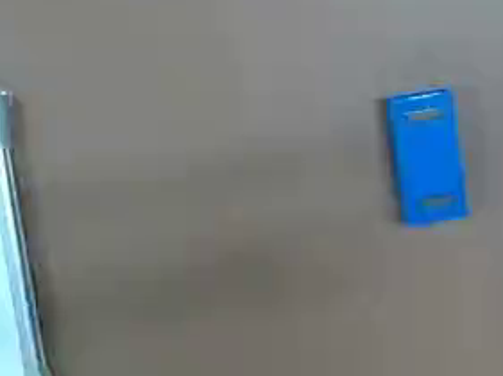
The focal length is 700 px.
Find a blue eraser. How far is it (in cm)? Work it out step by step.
Position in the image: (430, 156)
Edge pixels: (418, 89), (435, 222)
Span in pixels = √((435 − 418)² + (222 − 89)²) = 134 px
Actual span ≈ 11.2 cm
Distance from the camera = focal length × actual span / span in pixels = 700 × 11.2 / 134 = 58.5 cm
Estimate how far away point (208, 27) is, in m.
0.586
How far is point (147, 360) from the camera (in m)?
0.621
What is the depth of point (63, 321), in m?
0.617
